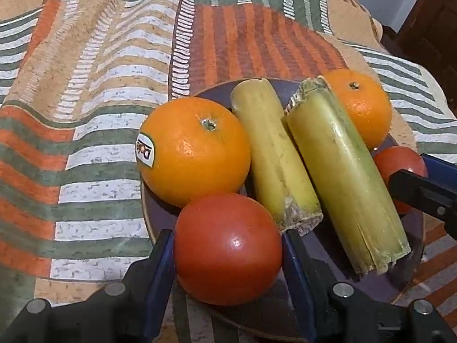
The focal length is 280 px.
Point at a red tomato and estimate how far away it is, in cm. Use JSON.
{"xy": [228, 246], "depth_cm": 9.9}
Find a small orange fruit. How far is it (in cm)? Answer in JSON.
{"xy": [191, 146], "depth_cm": 12.7}
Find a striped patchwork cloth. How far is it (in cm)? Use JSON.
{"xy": [5, 181], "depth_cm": 12.6}
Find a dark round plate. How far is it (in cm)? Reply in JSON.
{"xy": [269, 316], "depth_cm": 12.2}
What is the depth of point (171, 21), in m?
0.247
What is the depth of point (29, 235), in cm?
13.0
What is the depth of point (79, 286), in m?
0.127
